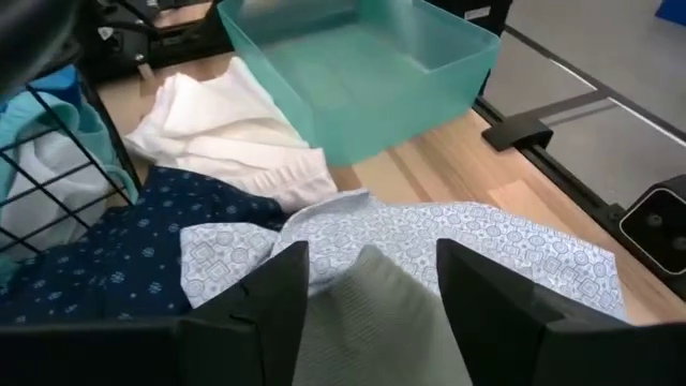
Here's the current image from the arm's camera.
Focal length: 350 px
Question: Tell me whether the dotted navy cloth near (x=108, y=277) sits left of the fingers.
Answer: yes

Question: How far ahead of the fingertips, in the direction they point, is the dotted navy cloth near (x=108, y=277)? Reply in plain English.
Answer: Moving straight along its axis, the tool tip reaches the level of the dotted navy cloth near (x=108, y=277) after 2.7 cm.

